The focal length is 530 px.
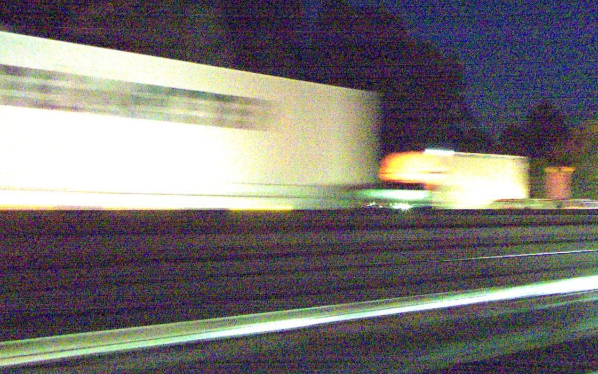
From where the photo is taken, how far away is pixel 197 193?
11451mm

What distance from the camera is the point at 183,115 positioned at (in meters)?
11.3

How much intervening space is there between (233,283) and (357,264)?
3.92ft

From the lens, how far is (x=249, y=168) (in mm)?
12105

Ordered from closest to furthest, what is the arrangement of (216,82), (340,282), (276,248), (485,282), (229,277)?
(229,277) < (276,248) < (340,282) < (485,282) < (216,82)

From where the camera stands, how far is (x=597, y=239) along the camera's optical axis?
22.1ft

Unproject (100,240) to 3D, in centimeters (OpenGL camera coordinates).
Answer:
(-131, -34, -345)

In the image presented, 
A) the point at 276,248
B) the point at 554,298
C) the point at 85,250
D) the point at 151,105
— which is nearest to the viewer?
the point at 85,250

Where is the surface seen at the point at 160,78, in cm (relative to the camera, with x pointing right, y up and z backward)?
(-291, 218, -1101)

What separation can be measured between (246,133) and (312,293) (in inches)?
317

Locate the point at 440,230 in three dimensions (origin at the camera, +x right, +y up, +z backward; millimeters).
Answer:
(1398, -409, -5186)

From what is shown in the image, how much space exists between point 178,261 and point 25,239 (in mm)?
996

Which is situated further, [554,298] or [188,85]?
[188,85]

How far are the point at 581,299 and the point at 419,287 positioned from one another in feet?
10.5

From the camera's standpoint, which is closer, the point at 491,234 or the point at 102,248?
the point at 102,248

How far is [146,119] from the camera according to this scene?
1089cm

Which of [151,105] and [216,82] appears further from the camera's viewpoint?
[216,82]

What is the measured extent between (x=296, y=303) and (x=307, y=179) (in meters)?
8.69

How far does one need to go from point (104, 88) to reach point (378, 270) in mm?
7700

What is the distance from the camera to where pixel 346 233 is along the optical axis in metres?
4.57

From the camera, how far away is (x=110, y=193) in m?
10.5

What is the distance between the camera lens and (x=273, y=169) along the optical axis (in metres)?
12.4

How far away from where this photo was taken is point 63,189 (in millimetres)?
10058
